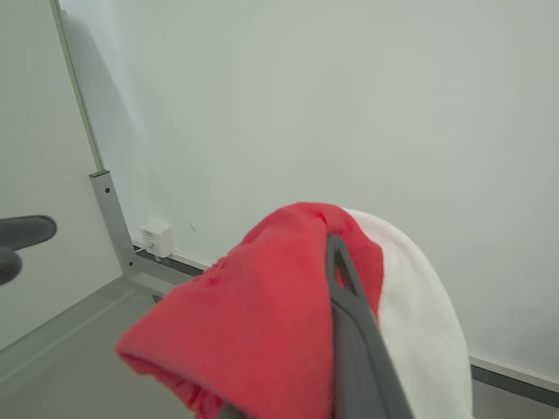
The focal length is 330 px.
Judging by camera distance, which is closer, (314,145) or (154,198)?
(314,145)

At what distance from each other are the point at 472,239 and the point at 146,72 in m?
0.943

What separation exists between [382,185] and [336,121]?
155mm

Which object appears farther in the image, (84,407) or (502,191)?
(84,407)

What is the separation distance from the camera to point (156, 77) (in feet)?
3.156

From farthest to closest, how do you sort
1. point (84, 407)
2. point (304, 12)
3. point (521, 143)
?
1. point (84, 407)
2. point (304, 12)
3. point (521, 143)

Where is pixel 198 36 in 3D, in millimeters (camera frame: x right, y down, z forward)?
(-184, -399, 803)

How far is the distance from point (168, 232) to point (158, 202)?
0.105m

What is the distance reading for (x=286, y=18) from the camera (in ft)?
2.096

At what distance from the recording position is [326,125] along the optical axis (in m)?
0.669

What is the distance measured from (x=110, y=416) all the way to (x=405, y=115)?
33.97 inches

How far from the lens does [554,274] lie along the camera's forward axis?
1.584 ft

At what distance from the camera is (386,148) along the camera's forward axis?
602 mm

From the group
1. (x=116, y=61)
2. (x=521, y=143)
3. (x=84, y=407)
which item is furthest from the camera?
(x=116, y=61)

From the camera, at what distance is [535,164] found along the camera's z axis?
0.452 meters

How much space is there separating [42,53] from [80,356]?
0.687 meters

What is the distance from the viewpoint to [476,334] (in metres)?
0.616

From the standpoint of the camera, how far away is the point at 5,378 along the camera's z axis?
697 millimetres

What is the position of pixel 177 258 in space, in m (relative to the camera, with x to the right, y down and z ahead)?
(-0.317, 0.155, 1.073)

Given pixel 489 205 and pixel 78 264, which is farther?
pixel 78 264

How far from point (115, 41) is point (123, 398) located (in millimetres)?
924

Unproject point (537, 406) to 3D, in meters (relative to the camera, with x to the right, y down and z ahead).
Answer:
(0.512, 0.395, 0.563)

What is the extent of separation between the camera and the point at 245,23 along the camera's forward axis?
2.312 ft
